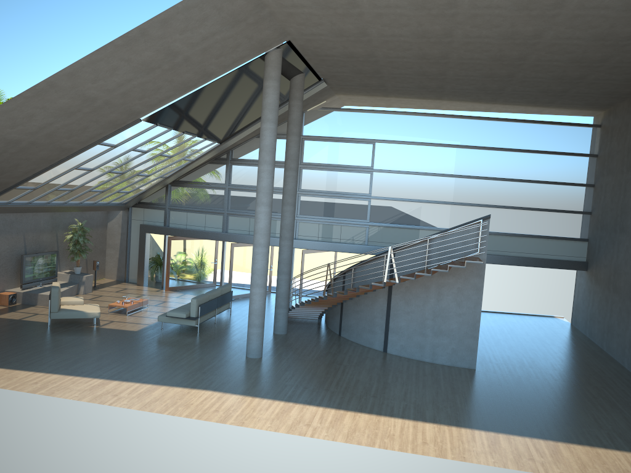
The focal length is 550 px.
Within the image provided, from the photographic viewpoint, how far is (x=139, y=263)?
20176 mm

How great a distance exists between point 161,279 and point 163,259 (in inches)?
40.9

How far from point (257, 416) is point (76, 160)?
806 cm

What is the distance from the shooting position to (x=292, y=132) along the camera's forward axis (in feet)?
46.9

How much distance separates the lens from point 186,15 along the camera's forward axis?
9025 mm

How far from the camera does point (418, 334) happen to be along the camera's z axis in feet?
43.2

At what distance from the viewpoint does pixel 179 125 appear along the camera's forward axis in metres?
14.1

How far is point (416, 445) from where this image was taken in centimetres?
855

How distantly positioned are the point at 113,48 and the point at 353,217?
1056 cm

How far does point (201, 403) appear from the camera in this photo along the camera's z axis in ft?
31.5

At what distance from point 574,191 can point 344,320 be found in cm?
906

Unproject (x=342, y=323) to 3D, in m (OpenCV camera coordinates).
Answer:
(0.75, 2.38, 14.90)

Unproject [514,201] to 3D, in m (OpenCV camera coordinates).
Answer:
(6.51, -1.14, 17.91)

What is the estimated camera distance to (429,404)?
10.3 meters

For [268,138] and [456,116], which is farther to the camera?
[456,116]

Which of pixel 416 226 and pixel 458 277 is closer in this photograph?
pixel 458 277

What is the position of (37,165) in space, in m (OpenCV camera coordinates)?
(-6.47, -1.66, 12.72)

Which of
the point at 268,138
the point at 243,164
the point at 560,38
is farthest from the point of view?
the point at 243,164

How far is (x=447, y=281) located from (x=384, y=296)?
1.67m

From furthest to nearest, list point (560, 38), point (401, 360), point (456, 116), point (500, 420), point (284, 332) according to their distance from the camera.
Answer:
1. point (456, 116)
2. point (284, 332)
3. point (401, 360)
4. point (560, 38)
5. point (500, 420)

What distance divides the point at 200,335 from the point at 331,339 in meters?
3.42

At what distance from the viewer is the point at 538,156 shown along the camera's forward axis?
1781cm

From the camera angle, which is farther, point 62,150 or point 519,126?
point 519,126
